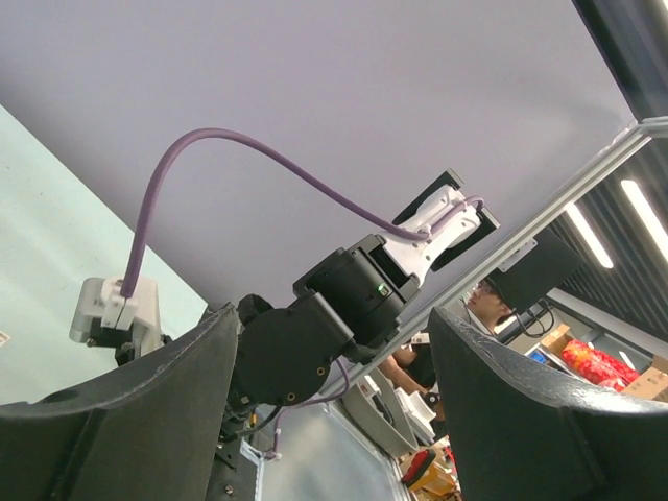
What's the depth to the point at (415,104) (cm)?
About 79.9 cm.
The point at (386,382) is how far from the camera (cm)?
The point at (386,382) sits about 127.6 cm away.
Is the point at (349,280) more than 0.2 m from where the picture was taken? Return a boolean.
True
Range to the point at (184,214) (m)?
Depth: 0.788 m.
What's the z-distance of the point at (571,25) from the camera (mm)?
Around 804 mm.
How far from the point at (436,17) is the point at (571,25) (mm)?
It's about 283 mm.
